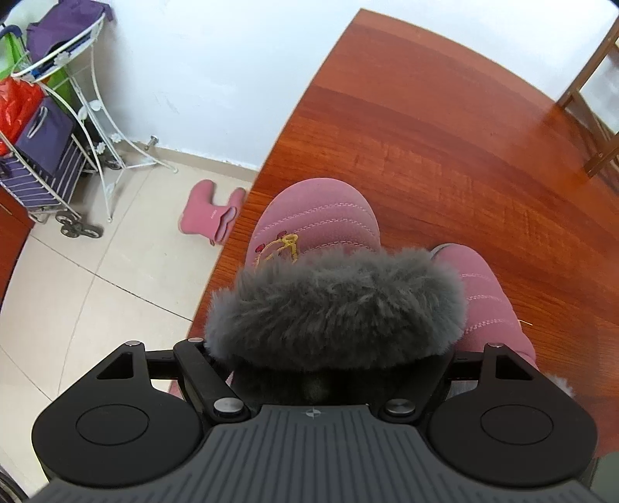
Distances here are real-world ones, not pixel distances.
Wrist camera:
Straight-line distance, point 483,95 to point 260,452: 50.3 centimetres.
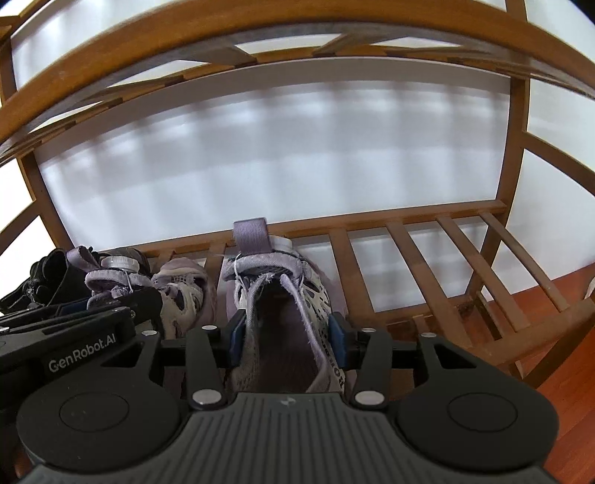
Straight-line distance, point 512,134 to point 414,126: 15.8 centimetres.
